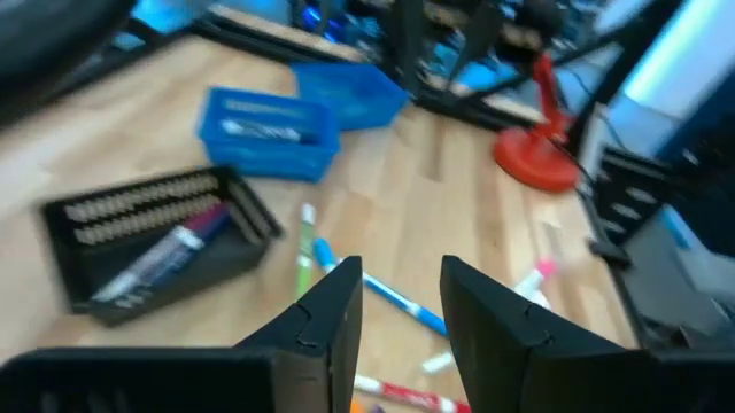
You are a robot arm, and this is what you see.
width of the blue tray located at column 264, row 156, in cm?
Roughly 15.4 cm
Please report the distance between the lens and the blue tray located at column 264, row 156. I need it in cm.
Roughly 41.2 cm
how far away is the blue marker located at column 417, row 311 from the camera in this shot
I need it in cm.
Roughly 34.8 cm
